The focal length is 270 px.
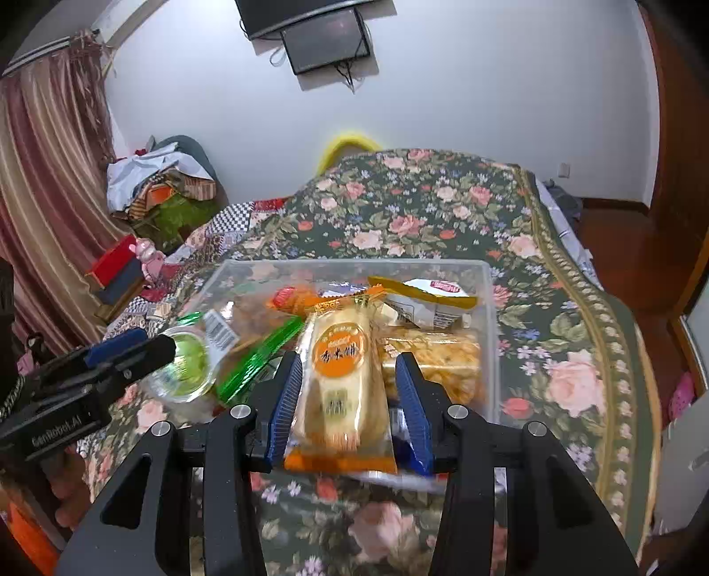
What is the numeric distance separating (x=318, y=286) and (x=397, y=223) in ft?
0.958

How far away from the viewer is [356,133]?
4.228 ft

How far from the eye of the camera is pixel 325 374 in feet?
0.437

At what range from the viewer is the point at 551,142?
40.78 inches

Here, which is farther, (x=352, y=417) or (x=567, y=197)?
(x=567, y=197)

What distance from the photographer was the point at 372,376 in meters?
0.130

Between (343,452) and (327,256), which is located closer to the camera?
(343,452)

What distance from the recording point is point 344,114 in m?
1.220

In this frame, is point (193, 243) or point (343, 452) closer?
point (343, 452)

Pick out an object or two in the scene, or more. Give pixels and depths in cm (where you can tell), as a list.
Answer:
- orange rice cracker packet [341, 377]: 12.8 cm
- clear plastic bin [490, 319]
- yellow wrapper [426, 295]: 15.8 cm
- bed [443, 208]: 47.4 cm

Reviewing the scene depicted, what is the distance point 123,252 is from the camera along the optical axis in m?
0.882

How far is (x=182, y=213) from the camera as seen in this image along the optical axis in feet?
4.476

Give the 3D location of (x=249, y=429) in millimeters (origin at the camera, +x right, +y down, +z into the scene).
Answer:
(-30, 41, 72)

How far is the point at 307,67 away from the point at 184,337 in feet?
4.589

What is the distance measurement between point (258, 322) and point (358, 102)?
1.407 meters

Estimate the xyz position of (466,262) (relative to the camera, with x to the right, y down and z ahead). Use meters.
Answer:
(0.091, -0.023, 0.193)

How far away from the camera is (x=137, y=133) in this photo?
133.1cm

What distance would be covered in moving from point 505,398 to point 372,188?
49.6cm
